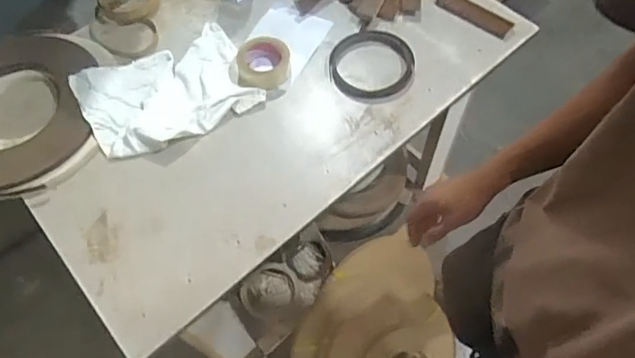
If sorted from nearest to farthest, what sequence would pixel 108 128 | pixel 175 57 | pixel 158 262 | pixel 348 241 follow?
pixel 158 262, pixel 108 128, pixel 175 57, pixel 348 241

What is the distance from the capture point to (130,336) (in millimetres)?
746

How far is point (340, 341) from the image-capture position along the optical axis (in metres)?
1.334

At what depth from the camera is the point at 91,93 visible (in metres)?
0.932

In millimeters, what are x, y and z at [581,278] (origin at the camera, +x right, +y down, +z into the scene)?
(234, 87, 426)

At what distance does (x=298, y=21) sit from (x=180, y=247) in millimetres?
560

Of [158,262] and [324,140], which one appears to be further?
[324,140]

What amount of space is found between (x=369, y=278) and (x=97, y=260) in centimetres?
74.3

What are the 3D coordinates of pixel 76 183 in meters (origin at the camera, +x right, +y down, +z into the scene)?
(-0.438, 0.009, 0.876)

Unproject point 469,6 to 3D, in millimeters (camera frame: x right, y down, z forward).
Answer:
(334, -379, 1062)

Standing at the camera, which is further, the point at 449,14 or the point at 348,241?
the point at 348,241

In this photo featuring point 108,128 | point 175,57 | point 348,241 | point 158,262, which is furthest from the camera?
point 348,241

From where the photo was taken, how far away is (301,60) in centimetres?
99.3

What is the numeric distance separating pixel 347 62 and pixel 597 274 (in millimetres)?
688

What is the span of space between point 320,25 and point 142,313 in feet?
2.222

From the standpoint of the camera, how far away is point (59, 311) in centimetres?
172.7

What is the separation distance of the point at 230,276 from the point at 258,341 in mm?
613

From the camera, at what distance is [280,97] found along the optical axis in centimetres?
95.6

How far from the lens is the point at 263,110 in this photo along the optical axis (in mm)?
937

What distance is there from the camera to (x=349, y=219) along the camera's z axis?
1417 millimetres

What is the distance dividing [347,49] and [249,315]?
75.7cm

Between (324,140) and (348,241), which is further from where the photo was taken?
(348,241)

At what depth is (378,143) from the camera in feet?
2.962
